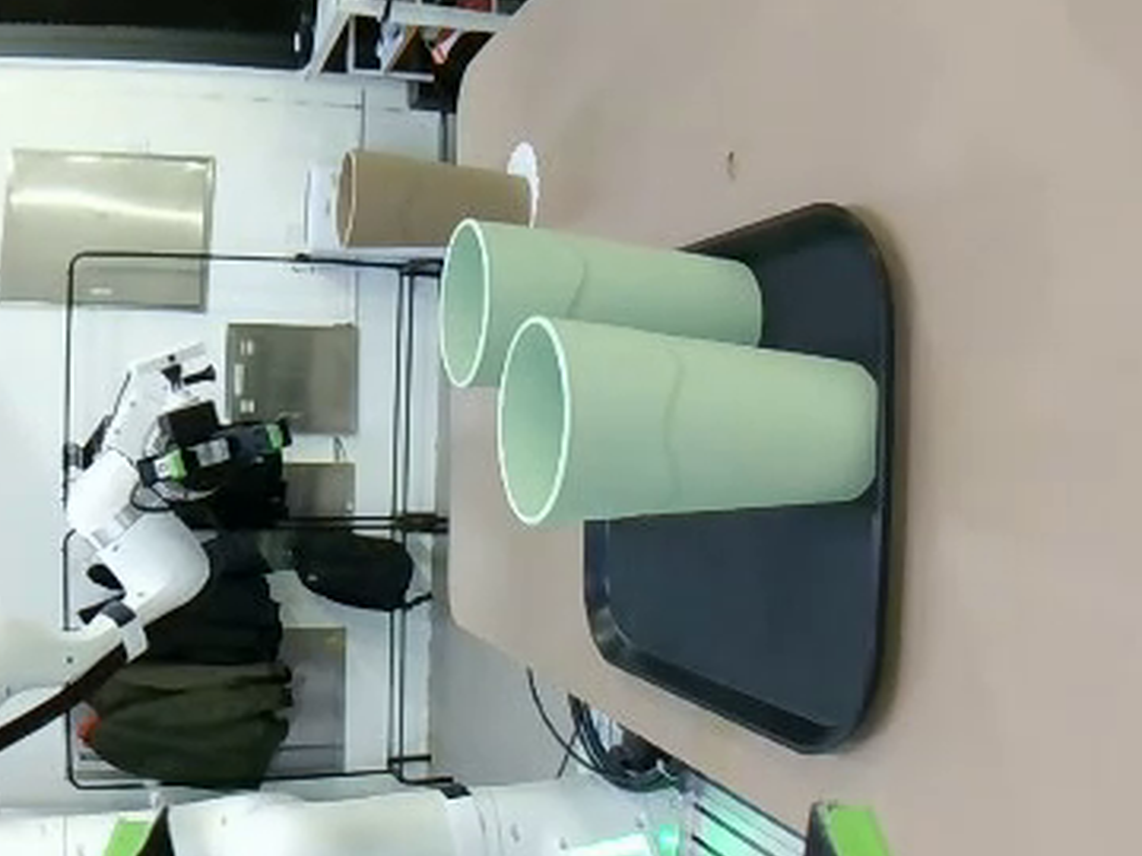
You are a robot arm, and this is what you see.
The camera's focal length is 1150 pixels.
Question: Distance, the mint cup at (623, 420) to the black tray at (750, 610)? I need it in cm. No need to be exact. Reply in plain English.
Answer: A straight line from the mint cup at (623, 420) to the black tray at (750, 610) would be 21 cm long.

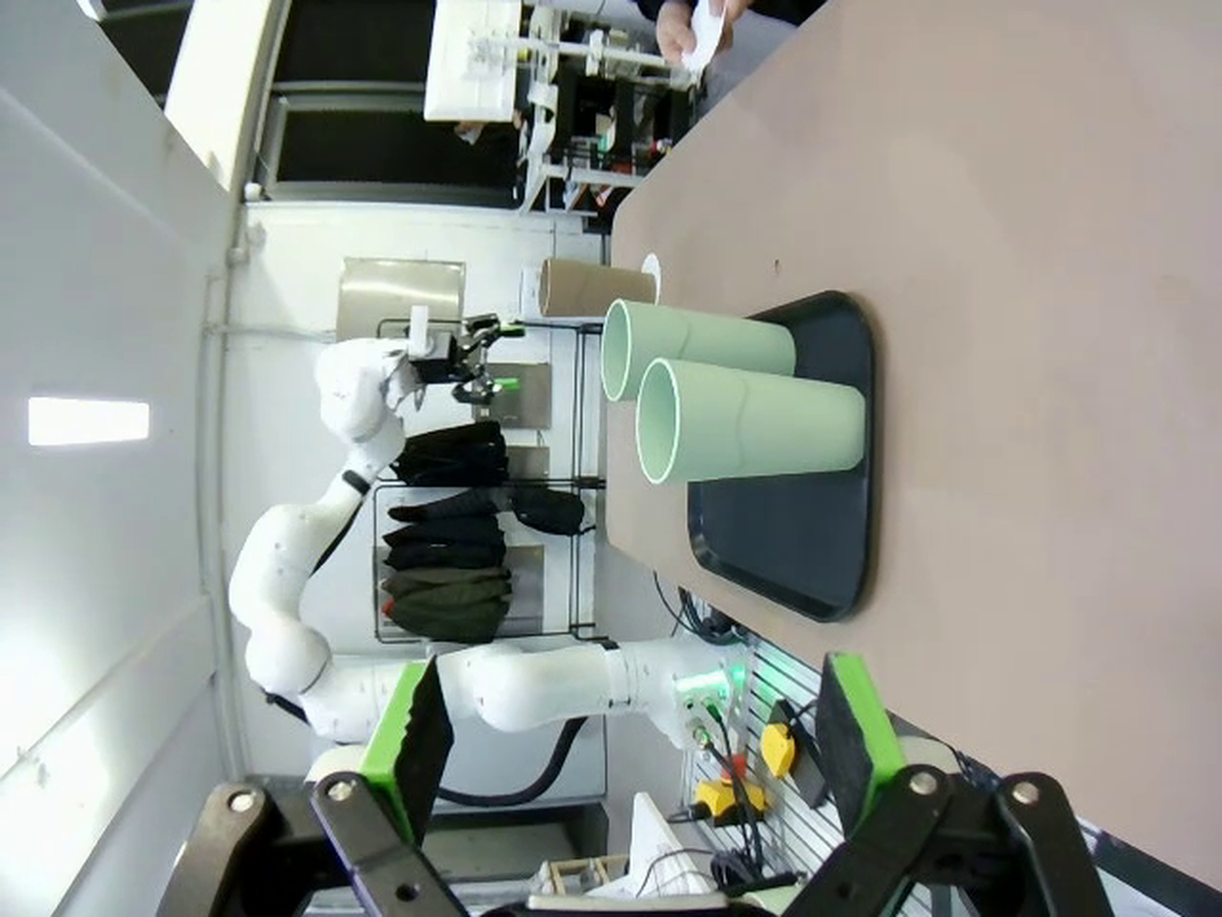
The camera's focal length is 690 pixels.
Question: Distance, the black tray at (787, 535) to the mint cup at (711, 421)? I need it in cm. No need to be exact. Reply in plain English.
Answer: A straight line from the black tray at (787, 535) to the mint cup at (711, 421) would be 21 cm long.

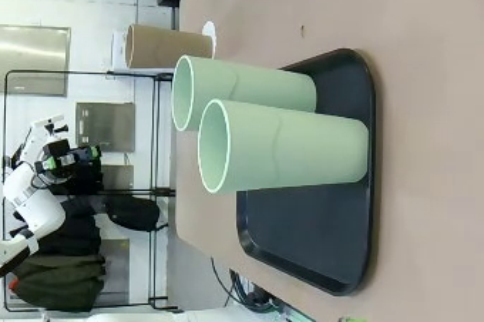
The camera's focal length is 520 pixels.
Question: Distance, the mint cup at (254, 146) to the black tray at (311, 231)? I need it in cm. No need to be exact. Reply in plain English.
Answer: A straight line from the mint cup at (254, 146) to the black tray at (311, 231) would be 21 cm long.

